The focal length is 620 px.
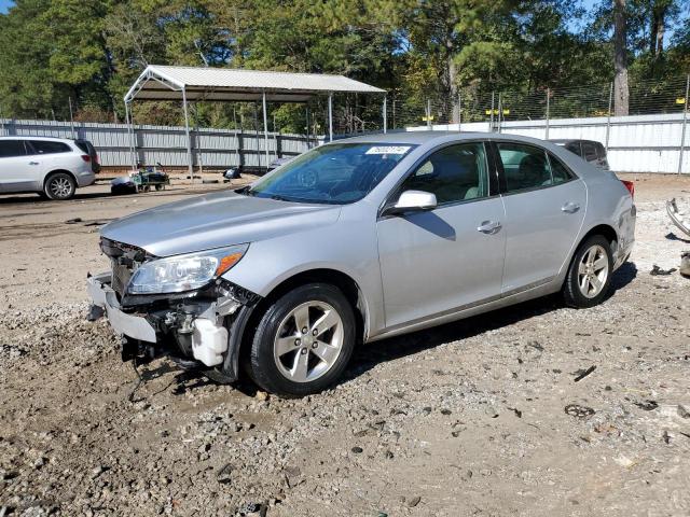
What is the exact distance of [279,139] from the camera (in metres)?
33.9

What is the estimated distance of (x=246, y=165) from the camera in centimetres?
3312

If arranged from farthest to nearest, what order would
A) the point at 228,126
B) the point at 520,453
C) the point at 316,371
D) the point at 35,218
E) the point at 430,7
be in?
the point at 228,126 → the point at 430,7 → the point at 35,218 → the point at 316,371 → the point at 520,453

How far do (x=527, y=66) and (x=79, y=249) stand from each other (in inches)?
1239

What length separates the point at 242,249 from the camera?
3533 millimetres

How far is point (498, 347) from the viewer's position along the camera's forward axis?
15.3 ft

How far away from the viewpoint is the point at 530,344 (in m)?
4.73

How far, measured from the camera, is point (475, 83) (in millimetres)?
36188

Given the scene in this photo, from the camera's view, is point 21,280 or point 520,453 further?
point 21,280

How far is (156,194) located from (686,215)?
13725mm

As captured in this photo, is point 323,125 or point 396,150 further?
point 323,125

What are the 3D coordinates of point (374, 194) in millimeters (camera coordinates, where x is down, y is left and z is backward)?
(-422, -195, -4082)

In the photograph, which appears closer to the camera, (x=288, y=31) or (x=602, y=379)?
(x=602, y=379)

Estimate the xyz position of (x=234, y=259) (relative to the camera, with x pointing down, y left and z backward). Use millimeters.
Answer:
(3, 622, -3488)

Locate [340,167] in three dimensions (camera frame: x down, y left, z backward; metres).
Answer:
(-0.68, 0.04, -4.63)

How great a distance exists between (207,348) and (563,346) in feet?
8.95

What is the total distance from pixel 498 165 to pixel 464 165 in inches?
13.1

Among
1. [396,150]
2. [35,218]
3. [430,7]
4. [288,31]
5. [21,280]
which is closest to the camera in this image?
[396,150]

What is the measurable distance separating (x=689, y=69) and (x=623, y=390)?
109ft

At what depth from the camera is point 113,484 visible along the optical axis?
115 inches

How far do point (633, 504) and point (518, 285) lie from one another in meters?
2.31

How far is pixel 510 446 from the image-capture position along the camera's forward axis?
10.6 ft

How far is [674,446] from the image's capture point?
318 centimetres
